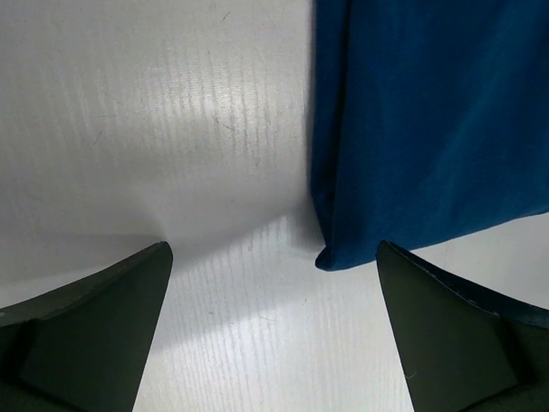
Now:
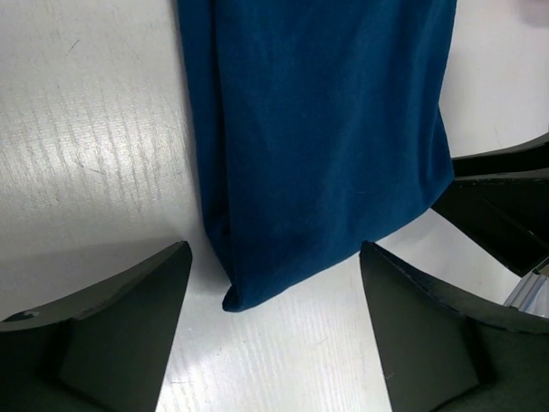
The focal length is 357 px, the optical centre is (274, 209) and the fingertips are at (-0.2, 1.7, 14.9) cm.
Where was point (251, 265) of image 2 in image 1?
[348, 232]
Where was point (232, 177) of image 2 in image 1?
[341, 146]
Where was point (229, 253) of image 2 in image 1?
[328, 216]
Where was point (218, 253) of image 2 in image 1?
[319, 216]
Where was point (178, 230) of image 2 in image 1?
[287, 188]
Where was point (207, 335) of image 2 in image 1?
[296, 285]
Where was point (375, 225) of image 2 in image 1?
[479, 215]
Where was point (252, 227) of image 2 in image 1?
[352, 196]
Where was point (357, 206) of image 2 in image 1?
[464, 193]
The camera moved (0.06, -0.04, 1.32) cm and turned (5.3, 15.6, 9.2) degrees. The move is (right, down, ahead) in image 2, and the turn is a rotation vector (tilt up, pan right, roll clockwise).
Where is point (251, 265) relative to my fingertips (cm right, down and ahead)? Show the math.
Same point in image 1: (348, 232)
Lens distortion: small
Corrected for the turn = (348, 232) rotated by (-5.3, -15.6, -9.2) degrees = (256, 260)
Parallax in x = 256 − 251 = 5 px, too small to triangulate
Depth by eye ≈ 15.4 cm
Right of the camera = (x − centre x) × depth ÷ focal length = (251 − 274) × 15.4 ÷ 357 = -1.0 cm
Down from the camera = (y − centre y) × depth ÷ focal length = (265 − 209) × 15.4 ÷ 357 = 2.4 cm
From the fingertips = (right, down, depth) − fingertips = (-1.0, 2.4, 15.4) − (-0.2, 1.7, 14.9) = (-0.8, 0.7, 0.5) cm
Between the fingers? yes
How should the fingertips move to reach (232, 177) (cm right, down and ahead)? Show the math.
Same point in image 1: (341, 146)
Lens distortion: small
Corrected for the turn = (341, 146) rotated by (-5.3, -15.6, -9.2) degrees = (235, 178)
Parallax in x = 235 − 232 = 3 px, too small to triangulate
Depth by eye ≈ 14.7 cm
Right of the camera = (x − centre x) × depth ÷ focal length = (232 − 274) × 14.7 ÷ 357 = -1.7 cm
Down from the camera = (y − centre y) × depth ÷ focal length = (177 − 209) × 14.7 ÷ 357 = -1.3 cm
From the fingertips = (right, down, depth) − fingertips = (-1.7, -1.3, 14.7) − (-0.2, 1.7, 14.9) = (-1.5, -3.0, -0.2) cm
Between the fingers? no
